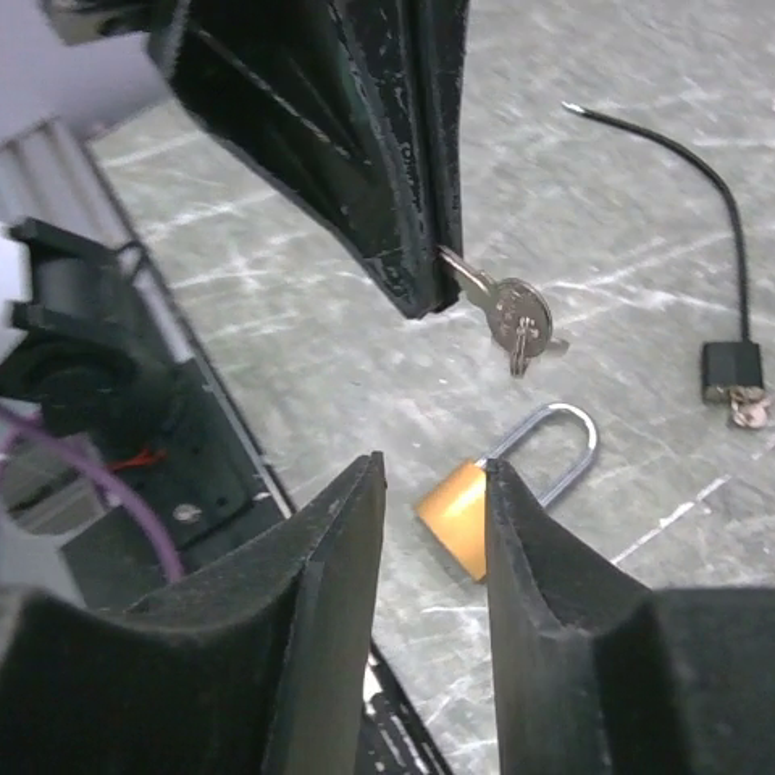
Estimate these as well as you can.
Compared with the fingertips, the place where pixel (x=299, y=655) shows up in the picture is lower.
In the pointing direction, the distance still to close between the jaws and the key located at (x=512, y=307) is 0.03 m.
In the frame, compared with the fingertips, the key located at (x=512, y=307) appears higher.
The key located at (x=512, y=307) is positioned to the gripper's right.
